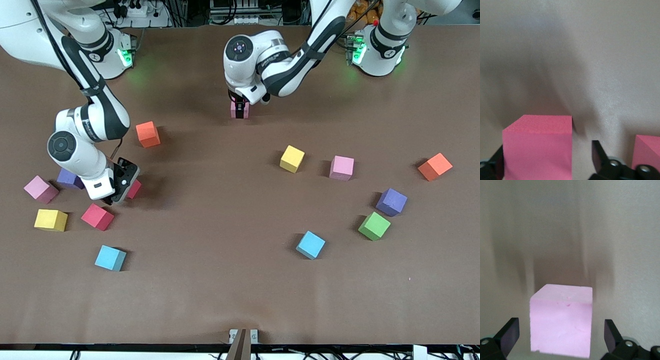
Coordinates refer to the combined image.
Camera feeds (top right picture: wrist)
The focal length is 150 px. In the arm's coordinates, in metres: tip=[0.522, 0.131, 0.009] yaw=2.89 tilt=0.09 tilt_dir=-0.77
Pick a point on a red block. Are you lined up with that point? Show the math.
Red block: at (537, 148)
Where the gripper would land: (552, 143)
Error right in the picture ≈ -0.005 m
Error up in the picture ≈ 0.016 m (as if seen from straight overhead; perspective puts the point's pixel below the landing spot)
Picture right, in the arm's axes = (cos(yaw), sin(yaw)) = (cos(2.89), sin(2.89)) = (-0.969, 0.249)
Picture up, in the arm's axes = (-sin(yaw), cos(yaw)) = (-0.249, -0.969)
Move = error right × picture right + error up × picture up = -0.005 × (-0.969, 0.249) + 0.016 × (-0.249, -0.969) = (0.001, -0.017) m
Target = tip + move = (0.522, 0.131) + (0.001, -0.017) = (0.523, 0.114) m
Length of the move = √(0.001² + (-0.017)²) = 0.017 m
Lined up (within 0.02 m)? 0.017 < 0.02, so yes
